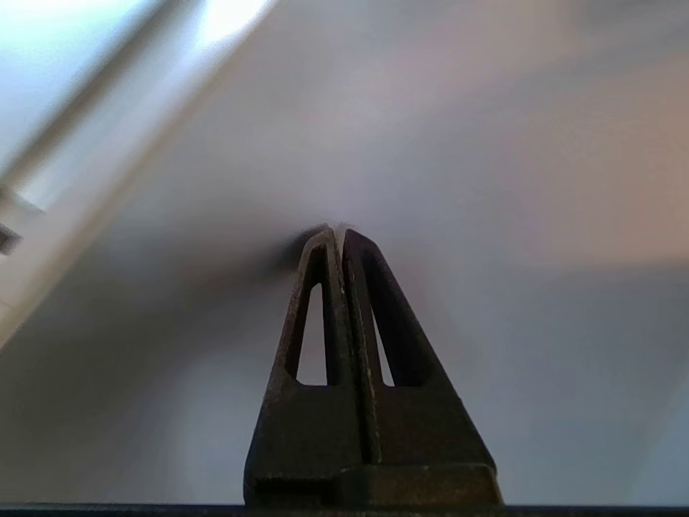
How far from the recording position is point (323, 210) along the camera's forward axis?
0.333 metres

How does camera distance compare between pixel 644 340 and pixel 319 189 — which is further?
pixel 644 340

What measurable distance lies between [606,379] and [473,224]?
31.2 cm

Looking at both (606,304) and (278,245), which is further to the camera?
(606,304)

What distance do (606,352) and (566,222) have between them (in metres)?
0.203

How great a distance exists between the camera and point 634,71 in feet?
1.161

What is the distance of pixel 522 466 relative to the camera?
0.607m

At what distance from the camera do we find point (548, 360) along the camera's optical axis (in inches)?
19.96

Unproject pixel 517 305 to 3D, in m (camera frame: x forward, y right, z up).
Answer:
(0.449, 0.159, -0.043)

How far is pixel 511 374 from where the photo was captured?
501 mm

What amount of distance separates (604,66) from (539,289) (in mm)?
194

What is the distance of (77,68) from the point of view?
221 mm

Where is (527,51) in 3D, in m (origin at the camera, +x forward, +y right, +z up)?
(0.318, 0.119, 0.137)

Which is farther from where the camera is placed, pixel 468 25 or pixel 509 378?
pixel 509 378

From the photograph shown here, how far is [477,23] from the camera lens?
29.7cm

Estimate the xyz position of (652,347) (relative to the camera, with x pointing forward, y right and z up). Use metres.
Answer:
(0.553, 0.343, -0.100)

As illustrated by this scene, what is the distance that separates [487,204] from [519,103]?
0.078 m

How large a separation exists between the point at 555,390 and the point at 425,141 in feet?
1.180

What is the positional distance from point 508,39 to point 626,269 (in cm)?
27.5

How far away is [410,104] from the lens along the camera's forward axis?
12.26 inches

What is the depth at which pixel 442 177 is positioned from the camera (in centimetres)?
35.0
